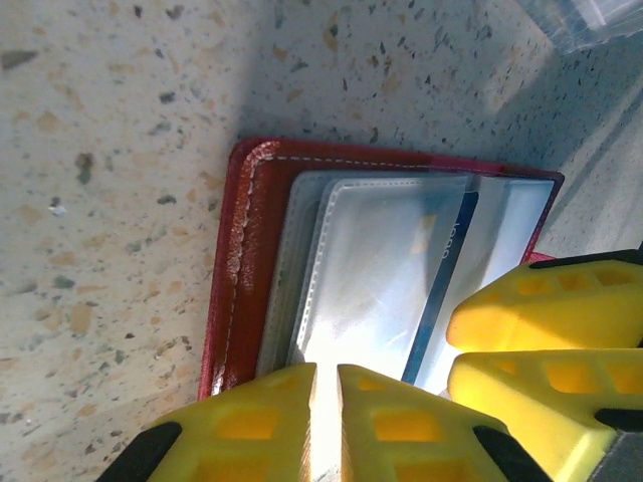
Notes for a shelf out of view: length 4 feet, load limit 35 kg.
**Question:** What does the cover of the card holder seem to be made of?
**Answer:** Leather or imitation leather

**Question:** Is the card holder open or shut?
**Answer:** The card holder is open, with its clear sleeves showing.

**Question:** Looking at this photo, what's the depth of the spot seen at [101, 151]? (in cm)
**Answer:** 5.4

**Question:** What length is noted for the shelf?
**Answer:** The shelf's noted length is 4 feet.

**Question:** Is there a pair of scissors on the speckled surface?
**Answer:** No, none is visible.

